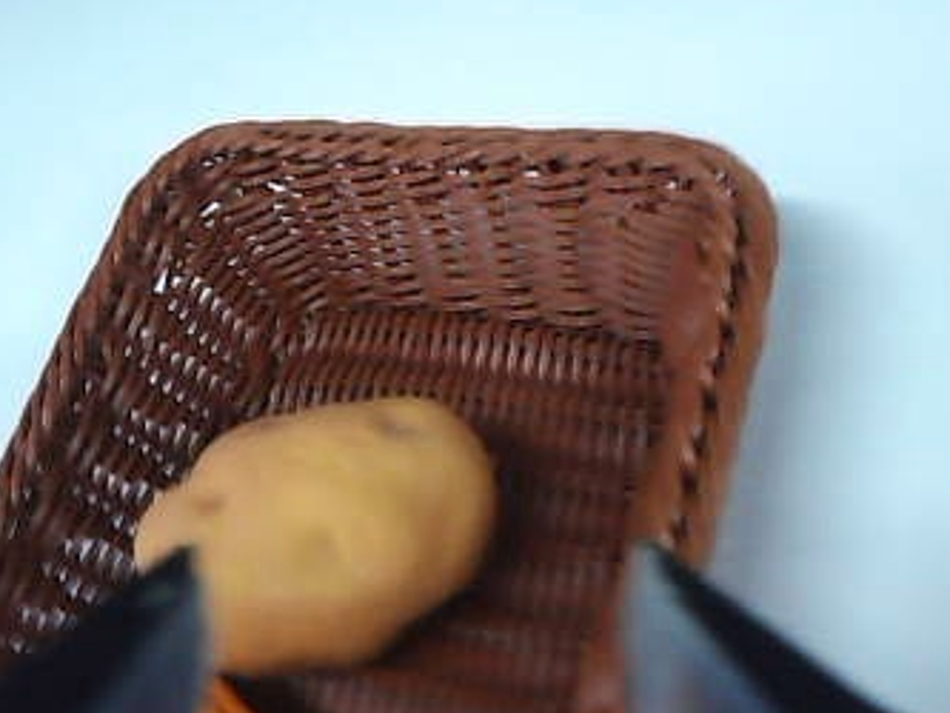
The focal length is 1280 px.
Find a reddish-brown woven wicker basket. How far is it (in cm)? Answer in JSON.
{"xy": [563, 289], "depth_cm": 37.1}
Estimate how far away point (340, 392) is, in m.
0.395
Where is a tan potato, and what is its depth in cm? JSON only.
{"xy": [329, 520], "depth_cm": 30.2}
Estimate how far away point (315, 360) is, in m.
0.404
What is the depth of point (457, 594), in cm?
32.5
